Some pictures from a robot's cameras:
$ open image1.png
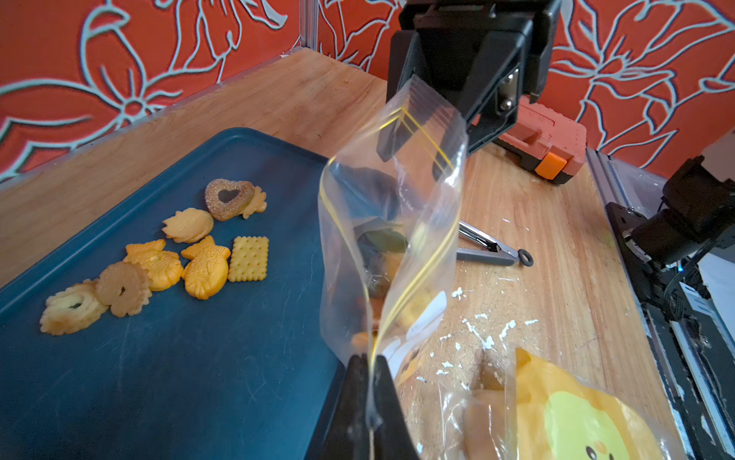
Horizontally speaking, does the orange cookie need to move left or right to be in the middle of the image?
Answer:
right
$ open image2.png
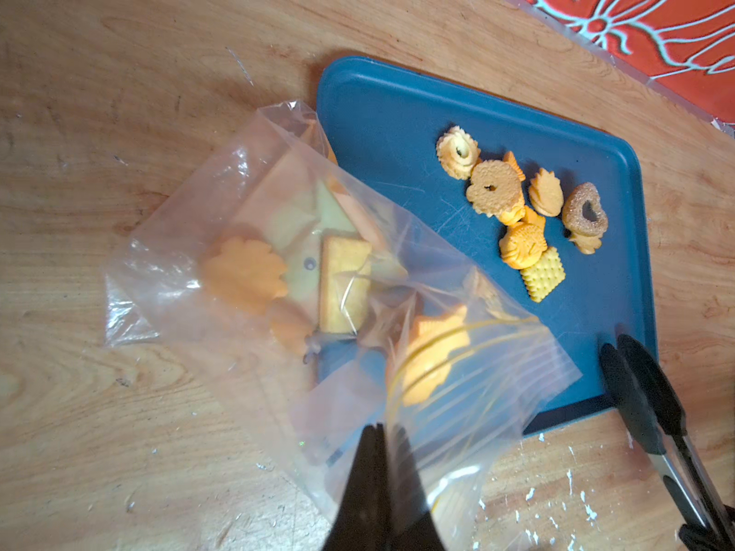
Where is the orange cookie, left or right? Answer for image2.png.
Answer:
right
